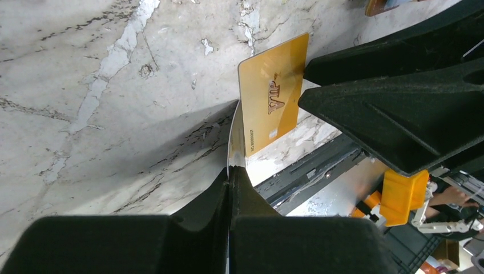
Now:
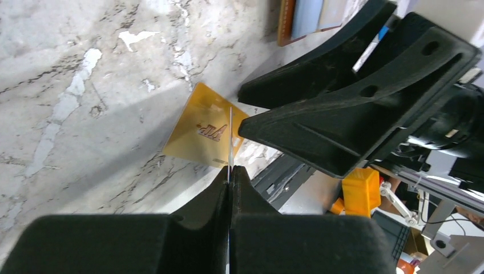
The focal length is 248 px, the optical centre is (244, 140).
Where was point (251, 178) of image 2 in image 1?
[293, 161]
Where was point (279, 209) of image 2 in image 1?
[313, 195]
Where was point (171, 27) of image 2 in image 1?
out of view
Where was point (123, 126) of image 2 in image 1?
[173, 91]
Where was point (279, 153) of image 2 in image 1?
[330, 139]
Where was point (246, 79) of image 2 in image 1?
[317, 53]
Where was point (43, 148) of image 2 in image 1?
[87, 106]
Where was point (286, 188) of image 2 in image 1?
[327, 175]
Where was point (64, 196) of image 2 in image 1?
[105, 157]
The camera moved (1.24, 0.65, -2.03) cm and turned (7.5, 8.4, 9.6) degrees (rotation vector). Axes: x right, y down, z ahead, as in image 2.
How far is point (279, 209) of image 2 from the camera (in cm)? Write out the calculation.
In image 1: (313, 195)
Lens distortion: small
Corrected for the turn = (313, 195) rotated by (-7.5, -8.4, -9.6) degrees = (288, 218)
Disparity in x = 288 - 279 = 9 px, too small to triangulate
Depth by eye ≈ 41.2 cm
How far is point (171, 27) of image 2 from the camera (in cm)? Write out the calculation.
In image 1: out of view, so can't triangulate
Depth by eye ≈ 13.2 cm
